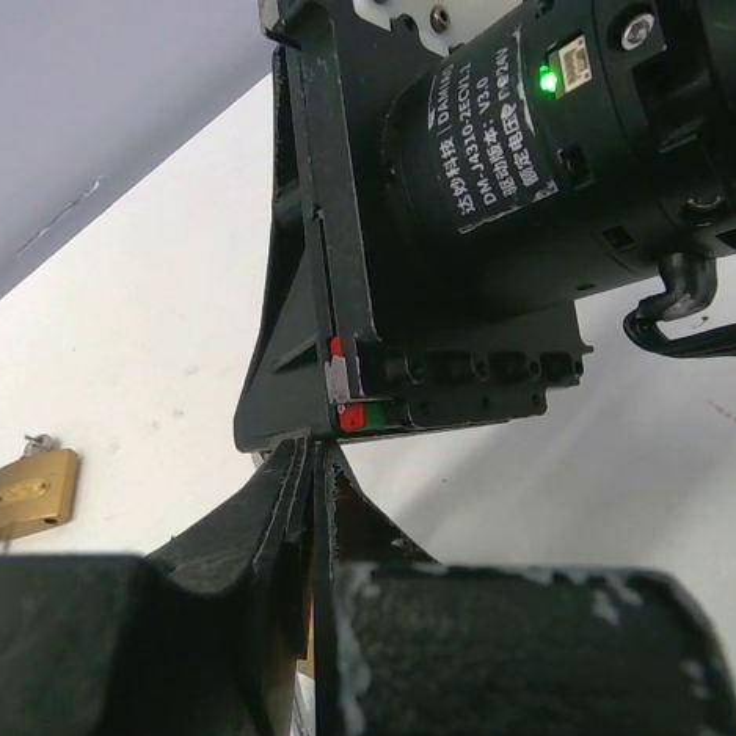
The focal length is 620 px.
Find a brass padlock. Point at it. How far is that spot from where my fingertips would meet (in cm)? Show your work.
Where the fingertips would meet: at (314, 449), depth ≈ 15.0 cm
Brass padlock: at (32, 495), depth ≈ 35.9 cm
Forward = object depth − fingertip depth = 35.9 − 15.0 = 20.9 cm
Right of the fingertips ≈ -17.3 cm
Down from the fingertips ≈ 5.0 cm
Total distance = √(forward² + right² + down²) = √(20.9² + (-17.3)² + 5.0²) = 27.6 cm
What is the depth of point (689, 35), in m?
0.08
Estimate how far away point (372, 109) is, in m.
0.12
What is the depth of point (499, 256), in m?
0.12
